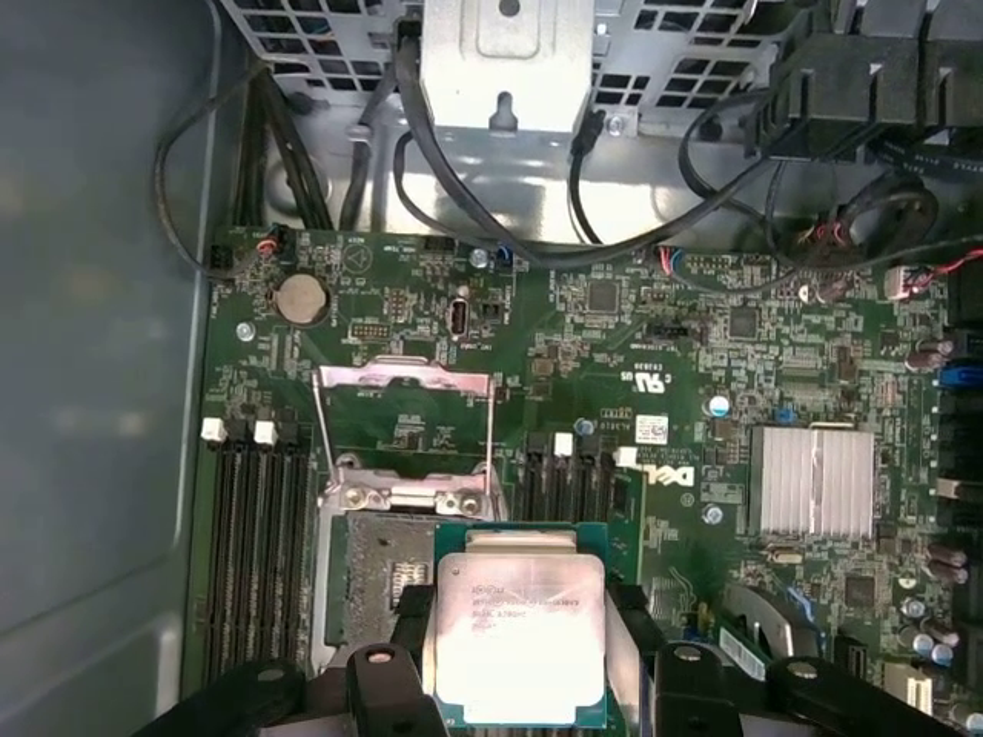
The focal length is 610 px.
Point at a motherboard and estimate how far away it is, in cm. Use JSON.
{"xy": [748, 438], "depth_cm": 24.7}
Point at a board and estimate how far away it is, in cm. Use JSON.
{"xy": [612, 353], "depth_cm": 24.9}
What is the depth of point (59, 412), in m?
0.171
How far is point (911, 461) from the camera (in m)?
0.245
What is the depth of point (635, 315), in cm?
25.0
